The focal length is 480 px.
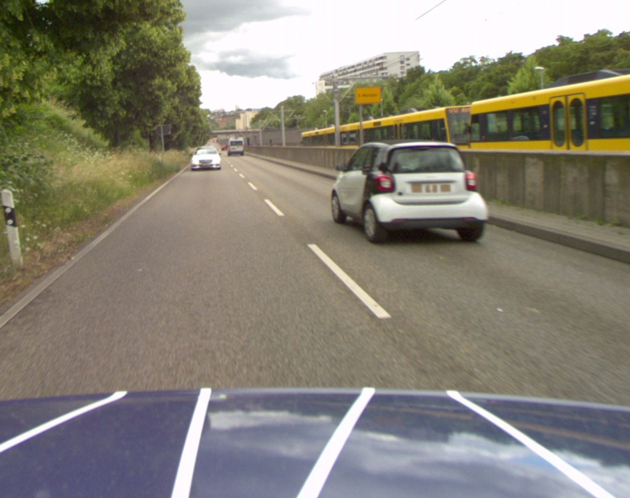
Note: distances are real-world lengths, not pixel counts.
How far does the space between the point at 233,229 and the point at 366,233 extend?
9.08 ft

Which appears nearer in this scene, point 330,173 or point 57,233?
point 57,233

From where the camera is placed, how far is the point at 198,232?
29.7 feet

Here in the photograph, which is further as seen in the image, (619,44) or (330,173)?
(619,44)

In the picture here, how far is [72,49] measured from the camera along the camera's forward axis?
7.80m

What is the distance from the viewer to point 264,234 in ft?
29.1

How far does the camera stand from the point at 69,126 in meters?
21.8

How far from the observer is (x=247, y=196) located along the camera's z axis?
14777 mm

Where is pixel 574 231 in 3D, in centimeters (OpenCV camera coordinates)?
(384, -38, 866)

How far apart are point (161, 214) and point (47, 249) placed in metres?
4.38

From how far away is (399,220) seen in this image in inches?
258

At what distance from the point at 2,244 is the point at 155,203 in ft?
25.1

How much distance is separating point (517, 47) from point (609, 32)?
1360cm

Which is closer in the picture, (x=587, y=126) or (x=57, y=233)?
(x=57, y=233)

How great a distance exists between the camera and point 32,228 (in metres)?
7.31

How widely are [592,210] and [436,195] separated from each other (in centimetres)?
362

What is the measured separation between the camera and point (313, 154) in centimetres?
2824

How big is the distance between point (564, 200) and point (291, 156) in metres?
28.7

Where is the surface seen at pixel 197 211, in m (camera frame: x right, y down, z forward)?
(-2.97, -0.87, 11.71)

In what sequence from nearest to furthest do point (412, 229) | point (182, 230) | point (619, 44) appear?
1. point (412, 229)
2. point (182, 230)
3. point (619, 44)

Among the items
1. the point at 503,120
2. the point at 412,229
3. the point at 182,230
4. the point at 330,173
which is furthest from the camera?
the point at 330,173

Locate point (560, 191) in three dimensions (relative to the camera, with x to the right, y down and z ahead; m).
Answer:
(3.91, -1.04, 9.12)

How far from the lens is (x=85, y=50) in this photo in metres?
7.86
